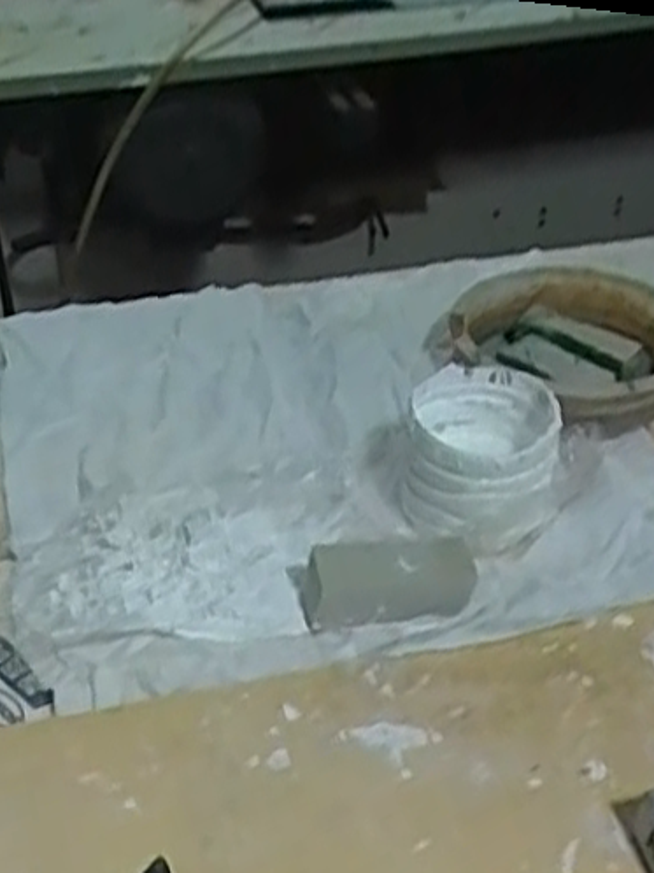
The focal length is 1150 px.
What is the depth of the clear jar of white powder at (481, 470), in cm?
53.0
